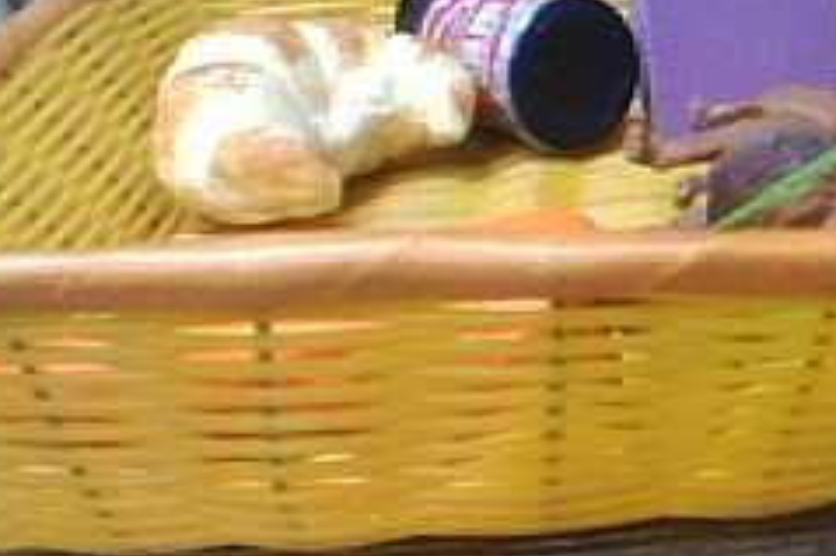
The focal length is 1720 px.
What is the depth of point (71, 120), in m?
0.493
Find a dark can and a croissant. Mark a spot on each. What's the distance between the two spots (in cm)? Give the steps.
Dark can: pixel (554, 64), depth ≈ 51.4 cm
Croissant: pixel (274, 110), depth ≈ 47.9 cm
Difference in the image plane ≈ 8.0 cm
Depth difference = 51.4 − 47.9 = 3.5 cm
Total distance = √(difference in the image plane² + depth difference²) = √(8.0² + 3.5²) = 8.7 cm
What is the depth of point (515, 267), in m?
0.247
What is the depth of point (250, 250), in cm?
25.2
